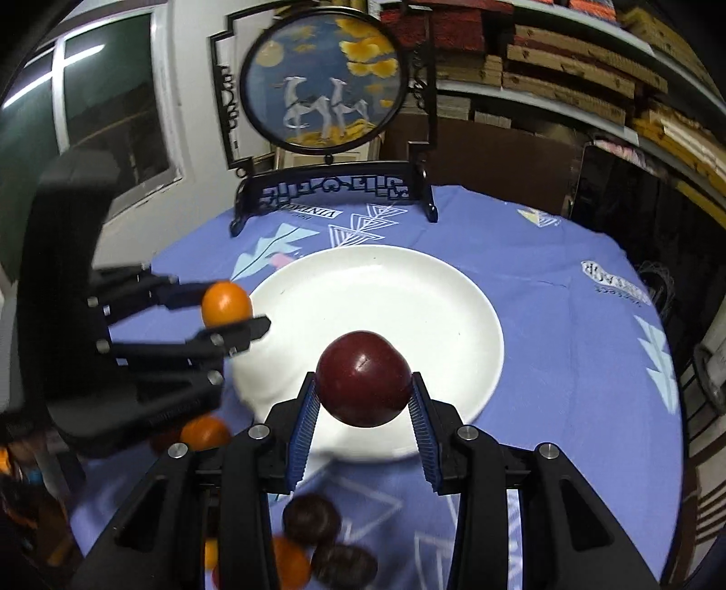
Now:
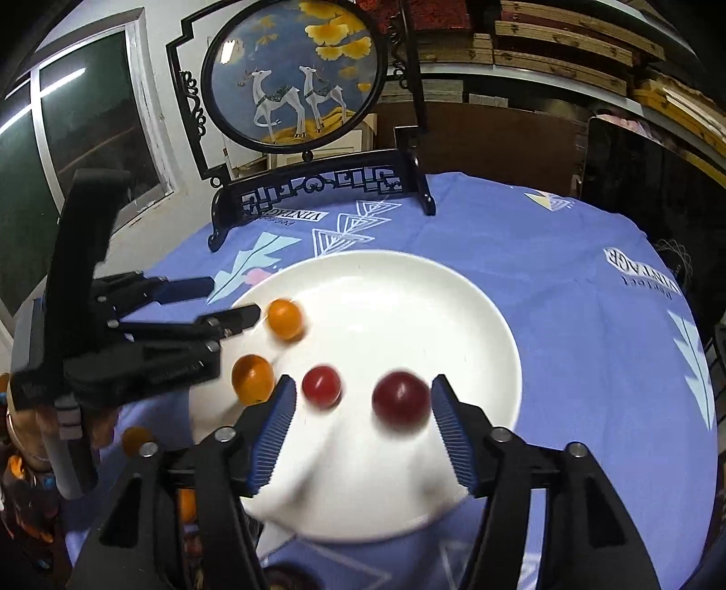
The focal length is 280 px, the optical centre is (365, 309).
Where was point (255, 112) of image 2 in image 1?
[286, 114]
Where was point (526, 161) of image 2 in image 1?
[522, 180]
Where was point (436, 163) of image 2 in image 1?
[440, 176]
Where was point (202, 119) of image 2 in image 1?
[235, 113]
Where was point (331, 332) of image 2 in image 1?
[351, 308]
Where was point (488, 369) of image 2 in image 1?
[477, 341]
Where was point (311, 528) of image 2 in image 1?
[343, 450]
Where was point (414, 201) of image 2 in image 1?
[419, 209]
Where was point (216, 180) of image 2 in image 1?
[241, 171]
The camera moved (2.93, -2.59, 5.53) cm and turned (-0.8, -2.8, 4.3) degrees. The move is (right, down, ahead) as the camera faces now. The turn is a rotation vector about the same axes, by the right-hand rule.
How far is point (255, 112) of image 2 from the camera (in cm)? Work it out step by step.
Match in image 1: (286, 114)
Lens distortion: too large to triangulate
Depth: about 34.6 cm
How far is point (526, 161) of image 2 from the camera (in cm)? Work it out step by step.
Match in image 1: (522, 180)
Lens distortion: too large to triangulate
Depth: about 81.0 cm
